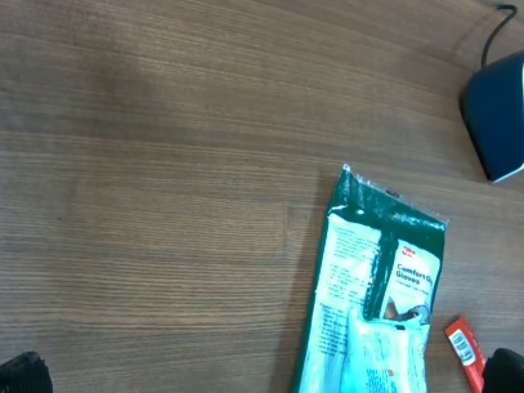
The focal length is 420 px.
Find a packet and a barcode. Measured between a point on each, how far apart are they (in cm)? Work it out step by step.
Packet: at (383, 239), depth ≈ 36.9 cm
Barcode: at (460, 342), depth ≈ 40.3 cm
Gap in the image plane ≈ 13.2 cm
Depth gap = 40.3 - 36.9 = 3.4 cm
Total distance = sqrt(gap in the image plane^2 + depth gap^2) = sqrt(13.2^2 + 3.4^2) = 13.6 cm
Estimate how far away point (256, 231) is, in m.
0.34
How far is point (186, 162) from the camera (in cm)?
32.2
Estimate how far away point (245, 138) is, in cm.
34.6
